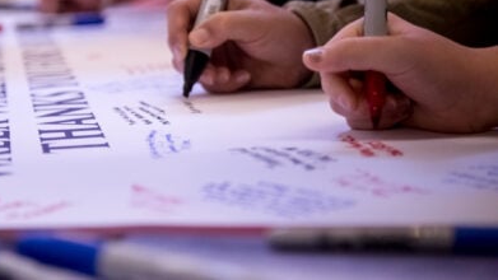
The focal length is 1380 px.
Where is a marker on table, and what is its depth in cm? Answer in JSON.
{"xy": [376, 17], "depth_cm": 90.0}
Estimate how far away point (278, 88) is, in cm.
110.5
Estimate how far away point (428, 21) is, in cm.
105.3
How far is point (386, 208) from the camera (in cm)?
77.1
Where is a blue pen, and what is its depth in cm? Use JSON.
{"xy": [77, 19], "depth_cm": 165.0}
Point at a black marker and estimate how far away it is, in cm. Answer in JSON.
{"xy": [203, 14], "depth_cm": 105.0}
